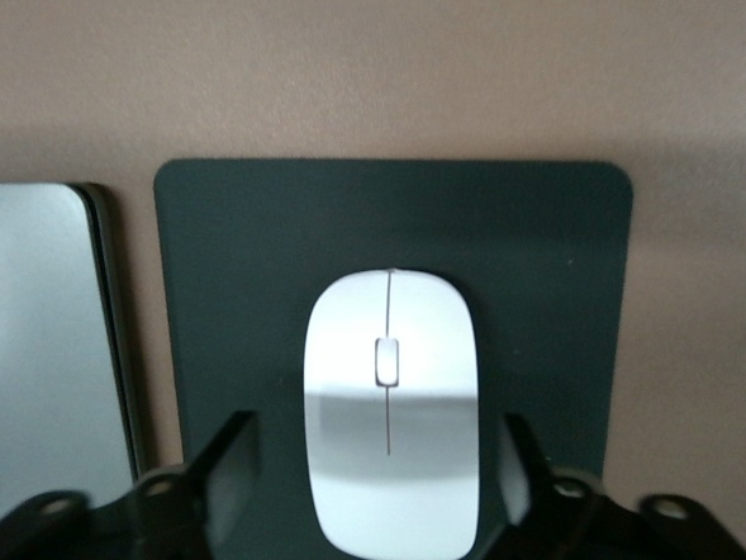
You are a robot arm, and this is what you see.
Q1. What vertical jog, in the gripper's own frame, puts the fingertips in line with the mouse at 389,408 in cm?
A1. 1.5 cm up

